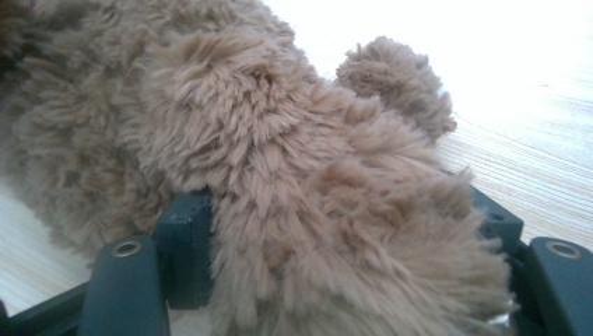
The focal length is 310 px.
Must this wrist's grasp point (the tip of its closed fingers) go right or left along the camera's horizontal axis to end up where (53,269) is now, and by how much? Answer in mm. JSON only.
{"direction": "left", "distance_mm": 144}

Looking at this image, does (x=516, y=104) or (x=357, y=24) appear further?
(x=357, y=24)

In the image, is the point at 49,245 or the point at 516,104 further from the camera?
the point at 516,104

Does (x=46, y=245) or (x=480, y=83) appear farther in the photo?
(x=480, y=83)

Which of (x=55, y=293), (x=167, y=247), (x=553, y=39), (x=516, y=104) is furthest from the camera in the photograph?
(x=553, y=39)

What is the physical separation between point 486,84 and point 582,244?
0.118 meters

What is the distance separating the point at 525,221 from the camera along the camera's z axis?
164 millimetres

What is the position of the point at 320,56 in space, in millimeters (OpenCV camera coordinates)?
(20, -90, 247)

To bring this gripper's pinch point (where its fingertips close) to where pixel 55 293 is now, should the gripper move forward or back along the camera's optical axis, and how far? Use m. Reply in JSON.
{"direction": "forward", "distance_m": 0.049}

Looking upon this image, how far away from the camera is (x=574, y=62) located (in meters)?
0.225

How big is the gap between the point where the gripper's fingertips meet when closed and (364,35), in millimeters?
194

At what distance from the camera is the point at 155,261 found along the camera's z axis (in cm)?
6.2

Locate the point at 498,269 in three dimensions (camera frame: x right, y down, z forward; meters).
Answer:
(0.044, 0.022, 0.065)

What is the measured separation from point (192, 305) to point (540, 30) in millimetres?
319

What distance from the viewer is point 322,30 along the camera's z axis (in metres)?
0.266

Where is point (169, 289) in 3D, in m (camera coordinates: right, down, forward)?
(-0.030, 0.029, 0.072)

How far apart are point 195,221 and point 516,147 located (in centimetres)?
20.2

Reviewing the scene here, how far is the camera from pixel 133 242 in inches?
2.65

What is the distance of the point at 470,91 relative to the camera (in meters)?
0.216

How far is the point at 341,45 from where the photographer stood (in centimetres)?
25.2

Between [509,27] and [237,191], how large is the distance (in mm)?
286

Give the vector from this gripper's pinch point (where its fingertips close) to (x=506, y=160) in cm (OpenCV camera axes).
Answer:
(12.0, -1.1, 7.3)

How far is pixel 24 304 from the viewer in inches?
6.27

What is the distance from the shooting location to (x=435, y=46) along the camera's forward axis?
0.801 ft

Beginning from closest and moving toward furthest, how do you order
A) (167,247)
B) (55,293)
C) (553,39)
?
(167,247)
(55,293)
(553,39)

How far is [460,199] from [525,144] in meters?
0.157
